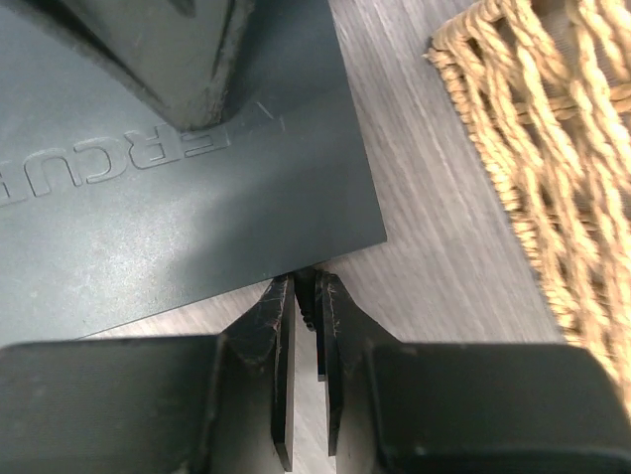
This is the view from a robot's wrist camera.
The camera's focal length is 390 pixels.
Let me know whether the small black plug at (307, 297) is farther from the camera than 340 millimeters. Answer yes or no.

No

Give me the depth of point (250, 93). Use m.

About 0.118 meters

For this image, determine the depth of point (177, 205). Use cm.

About 11.7 centimeters

